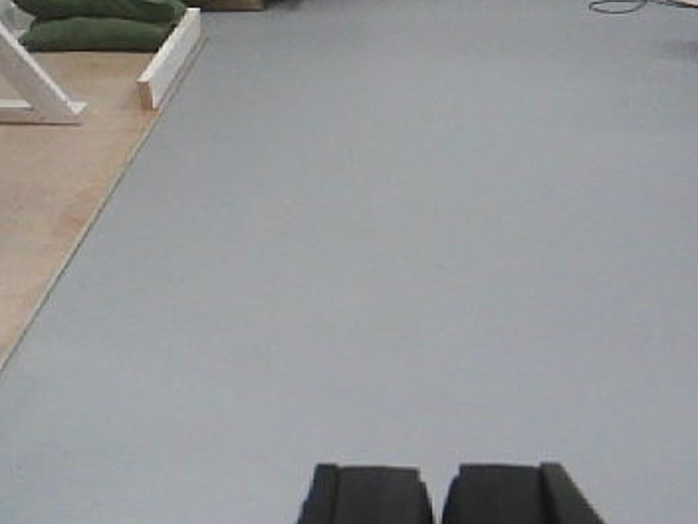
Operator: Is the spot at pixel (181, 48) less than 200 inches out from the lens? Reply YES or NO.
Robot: YES
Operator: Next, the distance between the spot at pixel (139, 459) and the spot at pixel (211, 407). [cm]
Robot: 14.4 centimeters
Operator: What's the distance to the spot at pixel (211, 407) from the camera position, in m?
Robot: 1.571 meters
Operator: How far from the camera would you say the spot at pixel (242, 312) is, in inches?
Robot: 71.4 inches
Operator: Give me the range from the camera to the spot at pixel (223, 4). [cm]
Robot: 346.5 centimeters
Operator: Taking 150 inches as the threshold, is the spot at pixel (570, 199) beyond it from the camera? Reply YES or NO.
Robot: NO
